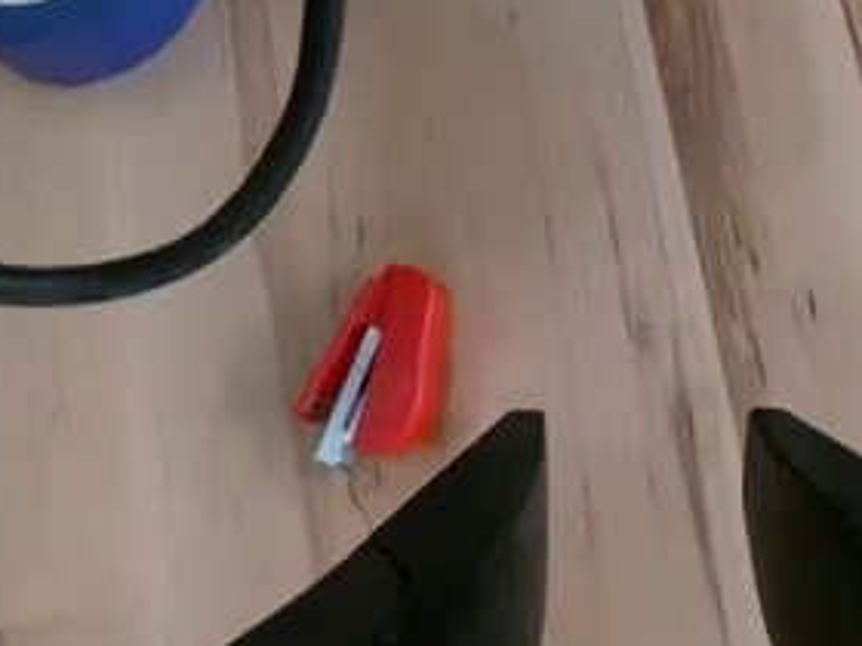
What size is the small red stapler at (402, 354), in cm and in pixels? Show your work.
Physical size ~ 3.9 cm
Edges: (352, 448), (442, 280)
Size in pixels = sqrt((442 - 352)**2 + (448 - 280)**2) = 191 px
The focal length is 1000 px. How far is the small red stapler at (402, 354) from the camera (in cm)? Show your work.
Distance = focal length * physical size / size in pixels = 1000 * 3.9 / 191 = 20.4 cm
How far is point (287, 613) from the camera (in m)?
0.064
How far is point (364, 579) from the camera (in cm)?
6.8
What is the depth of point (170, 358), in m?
0.226
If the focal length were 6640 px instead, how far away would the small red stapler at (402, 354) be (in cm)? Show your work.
Distance = focal length * physical size / size in pixels = 6640 * 3.9 / 191 = 135.6 cm
